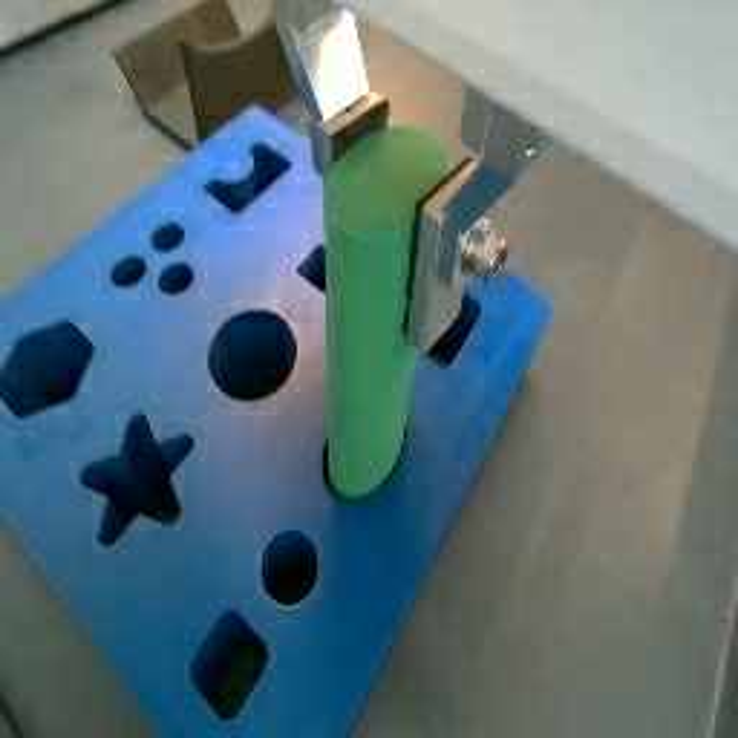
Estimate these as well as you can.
Guess how far the blue block located at x=174, y=563 is from the lens. (in cm) Round it.
About 18 centimetres from the camera.
Guess how far the green peg located at x=376, y=321 is from the lens. (in cm) Round it.
About 13 centimetres from the camera.
Guess how far the point at x=335, y=451 is from the lens. (in cm) Round it.
About 18 centimetres from the camera.
Guess how far the point at x=627, y=47 is from the lens. (in cm) Round it.
About 6 centimetres from the camera.
Guess how far the point at x=229, y=485 is from the lens. (in cm) Round it.
About 19 centimetres from the camera.
Guess how far the point at x=451, y=393 is from the lens. (in cm) Round it.
About 22 centimetres from the camera.
30 centimetres: is the point at x=422, y=154 farther than that from the camera? Return a boolean.
false
